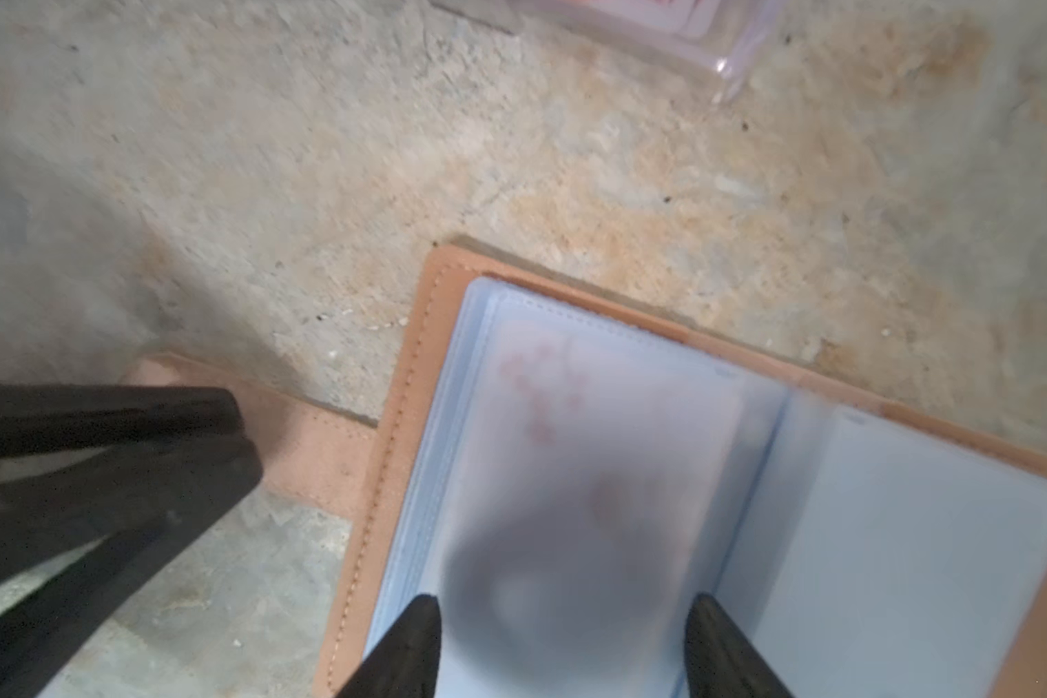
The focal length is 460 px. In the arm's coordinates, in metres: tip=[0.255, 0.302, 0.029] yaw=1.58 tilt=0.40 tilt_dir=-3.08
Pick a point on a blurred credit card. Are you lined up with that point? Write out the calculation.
Blurred credit card: at (603, 457)
Going straight down, the gripper lands at: (562, 580)
Error right in the image ≈ 0.009 m
Error up in the image ≈ 0.027 m
Image right, in the arm's axes = (cos(yaw), sin(yaw)) = (cos(1.58), sin(1.58)) = (-0.009, 1.000)
Image up, in the arm's axes = (-sin(yaw), cos(yaw)) = (-1.000, -0.009)
Move = error right × image right + error up × image up = 0.009 × (-0.009, 1.000) + 0.027 × (-1.000, -0.009) = (-0.027, 0.009) m
Target = tip + move = (0.255, 0.302) + (-0.027, 0.009) = (0.228, 0.311) m
Length of the move = √((-0.027)² + 0.009²) = 0.028 m
Lined up (within 0.02 m)? 0.028 ≥ 0.02, so no
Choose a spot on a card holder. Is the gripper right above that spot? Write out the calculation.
Card holder: at (412, 368)
Going straight down, the gripper lands at: (562, 580)
Error right in the image ≈ -0.035 m
Error up in the image ≈ 0.046 m
Image right, in the arm's axes = (cos(yaw), sin(yaw)) = (cos(1.58), sin(1.58)) = (-0.009, 1.000)
Image up, in the arm's axes = (-sin(yaw), cos(yaw)) = (-1.000, -0.009)
Move = error right × image right + error up × image up = -0.035 × (-0.009, 1.000) + 0.046 × (-1.000, -0.009) = (-0.046, -0.035) m
Target = tip + move = (0.255, 0.302) + (-0.046, -0.035) = (0.209, 0.267) m
Length of the move = √((-0.046)² + (-0.035)²) = 0.058 m
Lined up (within 0.02 m)? 0.058 ≥ 0.02, so no
